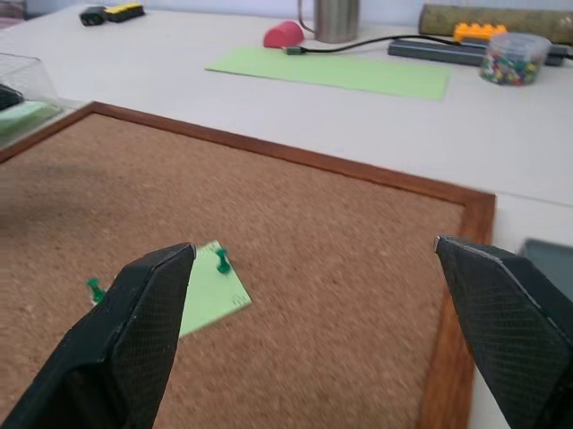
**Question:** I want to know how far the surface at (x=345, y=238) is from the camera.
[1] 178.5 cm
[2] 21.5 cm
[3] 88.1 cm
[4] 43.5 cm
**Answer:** [2] 21.5 cm

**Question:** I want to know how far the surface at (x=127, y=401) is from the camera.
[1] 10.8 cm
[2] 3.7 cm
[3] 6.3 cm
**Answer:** [3] 6.3 cm

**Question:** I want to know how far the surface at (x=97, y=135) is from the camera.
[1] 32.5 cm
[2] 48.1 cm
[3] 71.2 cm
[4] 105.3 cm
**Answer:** [1] 32.5 cm

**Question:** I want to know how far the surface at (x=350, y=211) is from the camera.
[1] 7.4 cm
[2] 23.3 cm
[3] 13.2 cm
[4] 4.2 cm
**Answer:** [2] 23.3 cm

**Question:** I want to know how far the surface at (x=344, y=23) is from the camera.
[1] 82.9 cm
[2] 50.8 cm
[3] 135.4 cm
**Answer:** [2] 50.8 cm

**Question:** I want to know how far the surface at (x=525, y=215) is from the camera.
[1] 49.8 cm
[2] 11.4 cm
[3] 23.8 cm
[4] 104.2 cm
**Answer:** [3] 23.8 cm

